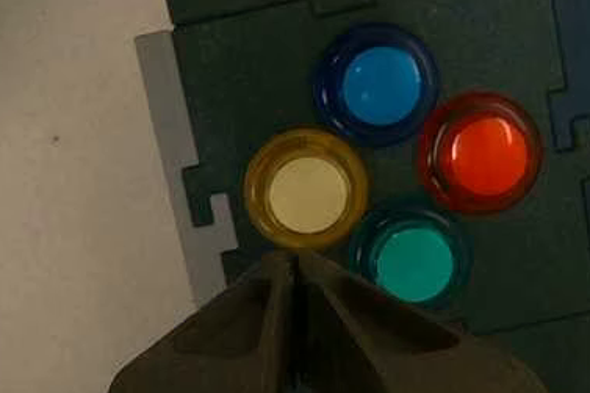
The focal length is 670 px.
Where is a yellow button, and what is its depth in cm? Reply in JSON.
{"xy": [305, 188], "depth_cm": 17.3}
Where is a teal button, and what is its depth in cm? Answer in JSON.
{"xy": [412, 260], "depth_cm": 17.3}
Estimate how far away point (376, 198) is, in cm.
18.0
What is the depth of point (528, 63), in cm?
17.4
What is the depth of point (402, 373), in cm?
8.2
